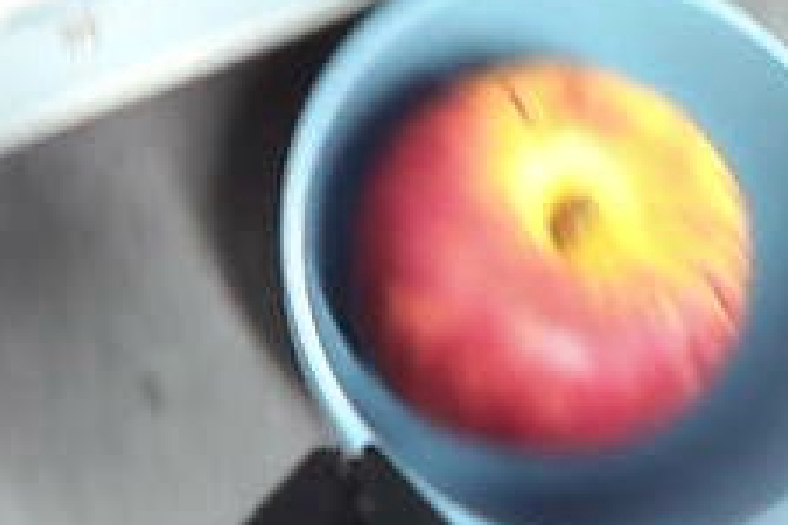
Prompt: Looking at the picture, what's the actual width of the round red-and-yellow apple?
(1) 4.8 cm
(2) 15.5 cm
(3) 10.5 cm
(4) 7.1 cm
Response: 4

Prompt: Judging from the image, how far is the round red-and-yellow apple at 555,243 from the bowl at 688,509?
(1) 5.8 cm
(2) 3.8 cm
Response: 1

